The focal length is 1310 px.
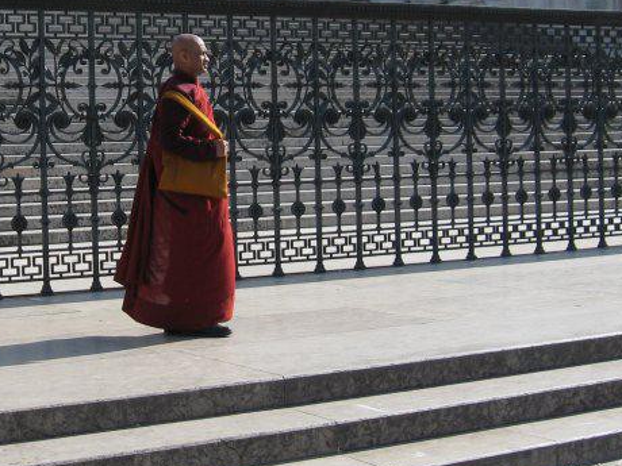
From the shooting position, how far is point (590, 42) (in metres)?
12.5

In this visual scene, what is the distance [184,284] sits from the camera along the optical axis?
720 cm

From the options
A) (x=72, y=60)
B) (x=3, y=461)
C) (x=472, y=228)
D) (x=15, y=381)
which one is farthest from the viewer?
(x=472, y=228)

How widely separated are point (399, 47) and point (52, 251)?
3.30m

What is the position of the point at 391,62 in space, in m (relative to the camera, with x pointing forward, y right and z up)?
(10.74, 0.65, 1.39)

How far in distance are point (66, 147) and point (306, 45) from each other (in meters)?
3.36

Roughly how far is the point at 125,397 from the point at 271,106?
4.76 m

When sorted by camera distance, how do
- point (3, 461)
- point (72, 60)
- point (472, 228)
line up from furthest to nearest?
point (472, 228), point (72, 60), point (3, 461)

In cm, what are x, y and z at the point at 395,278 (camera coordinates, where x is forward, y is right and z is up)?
(1003, 63, -34)

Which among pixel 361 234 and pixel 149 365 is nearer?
pixel 149 365

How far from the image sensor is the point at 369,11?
1067 centimetres

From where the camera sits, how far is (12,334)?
744 centimetres

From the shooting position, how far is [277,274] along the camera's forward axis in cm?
1013

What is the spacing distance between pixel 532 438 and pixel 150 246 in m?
2.40

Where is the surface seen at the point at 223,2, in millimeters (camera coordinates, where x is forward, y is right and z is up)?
(9696, -645, 1723)

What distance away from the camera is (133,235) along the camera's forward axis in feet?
24.2

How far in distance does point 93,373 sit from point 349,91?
32.6 ft

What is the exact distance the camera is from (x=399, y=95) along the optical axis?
10787 millimetres

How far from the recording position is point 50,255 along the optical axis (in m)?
10.4

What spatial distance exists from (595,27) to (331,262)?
11.1 feet

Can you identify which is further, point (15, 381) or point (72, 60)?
point (72, 60)

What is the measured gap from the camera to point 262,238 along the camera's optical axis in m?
10.7

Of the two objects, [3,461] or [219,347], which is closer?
[3,461]
